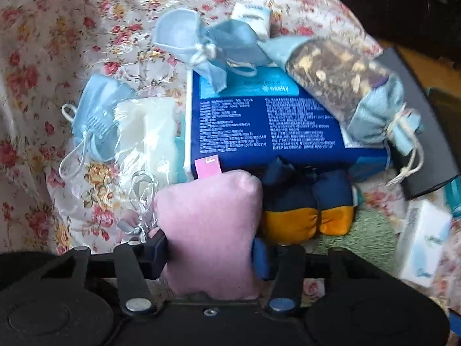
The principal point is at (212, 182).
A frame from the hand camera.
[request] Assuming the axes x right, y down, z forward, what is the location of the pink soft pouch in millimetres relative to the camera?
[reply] (-2, 22, 125)
